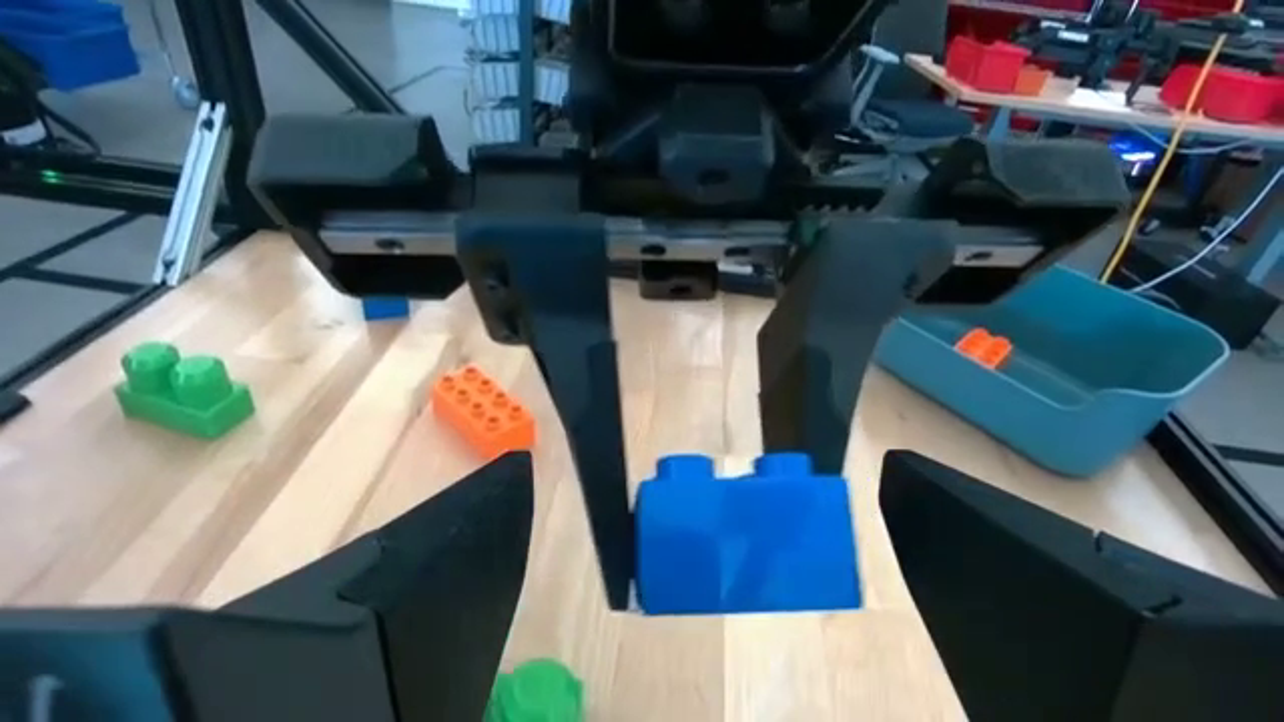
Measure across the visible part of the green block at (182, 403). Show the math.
Actual span ≈ 4.3 cm
Endpoints: (175, 430), (196, 355)
Span in the image = √((196 - 175)² + (430 - 355)²) = 78 px
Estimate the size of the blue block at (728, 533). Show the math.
Actual span ≈ 3.5 cm
Endpoints: (637, 535), (852, 531)
Span in the image = √((852 - 637)² + (535 - 531)²) = 215 px
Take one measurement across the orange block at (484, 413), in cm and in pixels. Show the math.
Actual span ≈ 3.4 cm
Endpoints: (463, 436), (504, 392)
Span in the image = √((504 - 463)² + (436 - 392)²) = 60 px
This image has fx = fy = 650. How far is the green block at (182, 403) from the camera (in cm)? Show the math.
Distance from the camera = focal length × actual span / span in the image = 650 × 4.3 / 78 = 35.8 cm
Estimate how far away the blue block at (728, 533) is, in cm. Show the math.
Distance from the camera = focal length × actual span / span in the image = 650 × 3.5 / 215 = 10.6 cm
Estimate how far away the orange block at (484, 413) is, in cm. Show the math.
Distance from the camera = focal length × actual span / span in the image = 650 × 3.4 / 60 = 36.8 cm
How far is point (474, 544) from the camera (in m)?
0.079
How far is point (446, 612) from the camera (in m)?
0.071
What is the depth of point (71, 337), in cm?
41.9
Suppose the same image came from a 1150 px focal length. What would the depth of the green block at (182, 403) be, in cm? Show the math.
Distance from the camera = focal length × actual span / span in the image = 1150 × 4.3 / 78 = 63.4 cm
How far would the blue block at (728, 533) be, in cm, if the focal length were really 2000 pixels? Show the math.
Distance from the camera = focal length × actual span / span in the image = 2000 × 3.5 / 215 = 32.6 cm
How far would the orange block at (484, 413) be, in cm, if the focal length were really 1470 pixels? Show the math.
Distance from the camera = focal length × actual span / span in the image = 1470 × 3.4 / 60 = 83.3 cm
